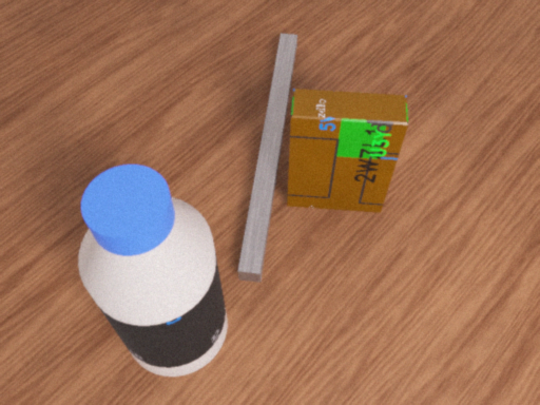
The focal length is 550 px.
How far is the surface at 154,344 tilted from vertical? 0°
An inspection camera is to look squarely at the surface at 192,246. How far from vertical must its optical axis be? 60°
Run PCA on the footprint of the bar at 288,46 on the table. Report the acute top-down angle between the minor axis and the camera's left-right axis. 8°
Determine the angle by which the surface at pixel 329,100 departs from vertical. 90°
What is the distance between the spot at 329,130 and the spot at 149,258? 11.6 cm
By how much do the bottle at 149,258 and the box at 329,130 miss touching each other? 6.8 cm
